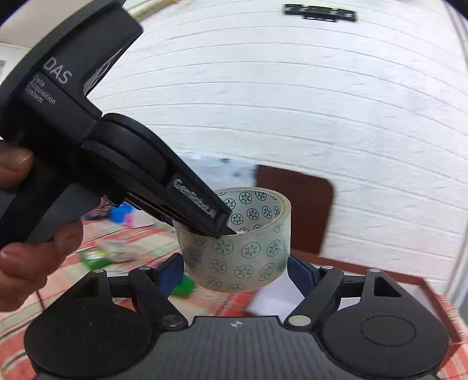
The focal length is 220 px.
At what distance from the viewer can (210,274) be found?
0.117 meters

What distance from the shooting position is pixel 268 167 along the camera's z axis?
0.560 m

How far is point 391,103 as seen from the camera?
0.434 metres

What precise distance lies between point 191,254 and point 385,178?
1.811 ft

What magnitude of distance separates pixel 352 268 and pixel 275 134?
0.398 m

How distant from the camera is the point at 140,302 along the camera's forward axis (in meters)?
0.066

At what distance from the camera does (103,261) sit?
0.376m

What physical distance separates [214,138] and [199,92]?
170mm

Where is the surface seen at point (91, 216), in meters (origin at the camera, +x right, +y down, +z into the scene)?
(-0.484, 0.037, 0.598)

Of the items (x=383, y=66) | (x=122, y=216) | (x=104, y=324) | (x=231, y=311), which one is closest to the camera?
(x=104, y=324)

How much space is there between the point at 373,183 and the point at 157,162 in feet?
1.831

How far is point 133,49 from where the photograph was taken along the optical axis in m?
0.708

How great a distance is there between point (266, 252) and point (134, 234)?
559 millimetres

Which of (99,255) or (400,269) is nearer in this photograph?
(99,255)

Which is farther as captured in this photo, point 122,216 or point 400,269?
point 122,216

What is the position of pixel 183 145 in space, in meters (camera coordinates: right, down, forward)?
(-0.178, -0.192, 0.664)

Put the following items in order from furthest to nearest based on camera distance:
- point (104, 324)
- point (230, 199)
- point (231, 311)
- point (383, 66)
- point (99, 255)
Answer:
1. point (383, 66)
2. point (99, 255)
3. point (231, 311)
4. point (230, 199)
5. point (104, 324)

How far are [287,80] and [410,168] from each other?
42.1cm

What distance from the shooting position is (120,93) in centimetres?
75.1

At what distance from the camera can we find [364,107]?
465 mm

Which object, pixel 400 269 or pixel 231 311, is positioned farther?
pixel 400 269

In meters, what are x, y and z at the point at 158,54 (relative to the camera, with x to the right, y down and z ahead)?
(-0.315, -0.598, 0.663)

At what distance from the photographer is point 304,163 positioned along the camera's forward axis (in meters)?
0.544
